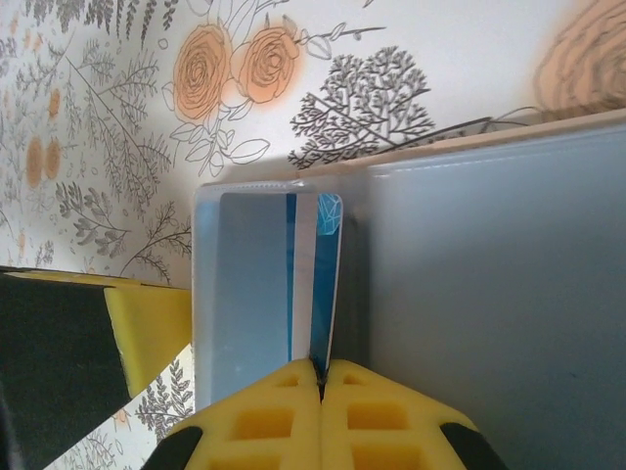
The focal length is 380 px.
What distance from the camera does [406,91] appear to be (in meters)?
0.100

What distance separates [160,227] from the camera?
0.573 ft

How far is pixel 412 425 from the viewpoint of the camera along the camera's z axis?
63mm

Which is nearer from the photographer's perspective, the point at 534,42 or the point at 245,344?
the point at 534,42

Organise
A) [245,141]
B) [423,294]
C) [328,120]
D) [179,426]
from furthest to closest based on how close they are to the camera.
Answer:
[245,141], [328,120], [423,294], [179,426]

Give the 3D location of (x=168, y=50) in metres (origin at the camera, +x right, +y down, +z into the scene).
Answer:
(-0.067, -0.084, 0.174)

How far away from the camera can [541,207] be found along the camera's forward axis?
76 millimetres

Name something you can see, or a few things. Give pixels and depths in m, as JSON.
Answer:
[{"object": "blue card", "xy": [311, 265], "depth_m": 0.096}]

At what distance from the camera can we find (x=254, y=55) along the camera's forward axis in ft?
0.449

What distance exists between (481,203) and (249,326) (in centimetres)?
7.4

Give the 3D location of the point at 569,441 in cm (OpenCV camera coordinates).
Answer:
(5.0, 4.0, 7.4)

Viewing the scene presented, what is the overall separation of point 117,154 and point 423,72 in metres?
0.170

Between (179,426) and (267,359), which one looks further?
(267,359)

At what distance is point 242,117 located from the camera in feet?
0.461

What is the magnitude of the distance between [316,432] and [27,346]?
90mm

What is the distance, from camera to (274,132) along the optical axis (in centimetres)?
13.0

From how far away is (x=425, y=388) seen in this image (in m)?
0.092

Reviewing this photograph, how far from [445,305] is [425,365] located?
1.6cm
